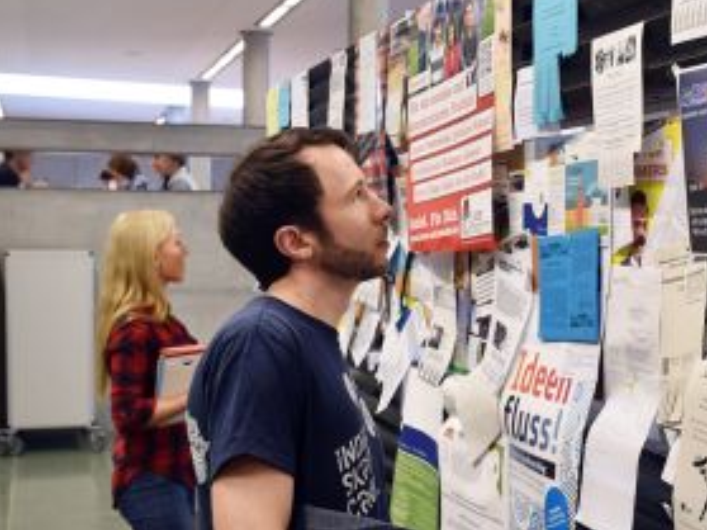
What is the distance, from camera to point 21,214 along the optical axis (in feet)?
26.9

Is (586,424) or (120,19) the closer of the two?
(586,424)

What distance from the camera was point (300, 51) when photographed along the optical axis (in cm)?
1537

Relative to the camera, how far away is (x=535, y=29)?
1663 mm

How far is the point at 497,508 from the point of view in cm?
172

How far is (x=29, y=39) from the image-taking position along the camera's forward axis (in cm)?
1511

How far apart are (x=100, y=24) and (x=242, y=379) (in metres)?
13.2

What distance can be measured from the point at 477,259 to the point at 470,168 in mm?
152

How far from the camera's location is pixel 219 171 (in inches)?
419

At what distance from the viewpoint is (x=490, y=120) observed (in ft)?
5.95

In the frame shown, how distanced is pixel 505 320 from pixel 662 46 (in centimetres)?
56

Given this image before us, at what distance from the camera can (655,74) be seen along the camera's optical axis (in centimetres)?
137

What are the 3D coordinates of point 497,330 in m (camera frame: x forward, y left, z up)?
(1.79, -0.23, -0.10)

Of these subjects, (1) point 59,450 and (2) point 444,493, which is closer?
(2) point 444,493

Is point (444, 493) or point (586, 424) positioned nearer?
point (586, 424)

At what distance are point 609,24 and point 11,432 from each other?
676 cm

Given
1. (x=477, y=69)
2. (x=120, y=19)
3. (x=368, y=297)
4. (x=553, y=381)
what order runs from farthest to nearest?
(x=120, y=19) → (x=368, y=297) → (x=477, y=69) → (x=553, y=381)

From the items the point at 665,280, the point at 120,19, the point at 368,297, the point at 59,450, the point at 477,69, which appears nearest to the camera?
the point at 665,280

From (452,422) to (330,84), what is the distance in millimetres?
1190

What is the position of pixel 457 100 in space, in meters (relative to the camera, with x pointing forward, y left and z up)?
(1.96, -0.18, 0.28)

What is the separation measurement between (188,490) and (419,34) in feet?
5.16

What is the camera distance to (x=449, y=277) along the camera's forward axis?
2.03 metres

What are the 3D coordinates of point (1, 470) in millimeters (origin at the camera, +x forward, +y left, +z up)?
(7144, 2089, -1232)
